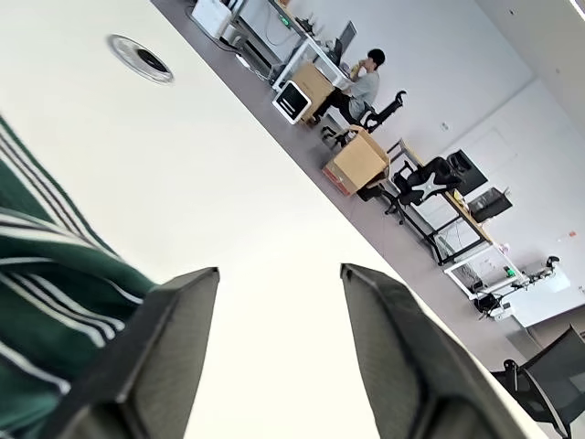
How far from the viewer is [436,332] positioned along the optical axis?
6.2 centimetres

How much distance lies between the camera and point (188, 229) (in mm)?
228

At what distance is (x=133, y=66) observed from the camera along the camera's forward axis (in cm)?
30.5

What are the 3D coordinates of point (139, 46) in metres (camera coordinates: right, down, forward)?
(-0.184, -0.238, 0.339)

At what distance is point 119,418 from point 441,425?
61 millimetres

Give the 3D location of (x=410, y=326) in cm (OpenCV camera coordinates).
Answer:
(2.7, 1.9, 6.2)

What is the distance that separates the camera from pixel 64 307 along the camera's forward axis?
0.410ft

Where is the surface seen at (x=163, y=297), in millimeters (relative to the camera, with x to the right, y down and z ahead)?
(-32, 15, 71)

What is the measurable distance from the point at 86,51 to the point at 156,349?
0.335 m

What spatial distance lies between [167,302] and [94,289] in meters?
0.092

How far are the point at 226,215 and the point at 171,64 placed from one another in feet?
0.809

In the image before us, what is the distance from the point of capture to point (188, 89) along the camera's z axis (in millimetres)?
360

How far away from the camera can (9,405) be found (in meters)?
0.098

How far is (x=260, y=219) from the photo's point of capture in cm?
30.5

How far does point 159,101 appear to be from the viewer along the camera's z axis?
0.300m

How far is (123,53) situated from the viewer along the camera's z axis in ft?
1.004
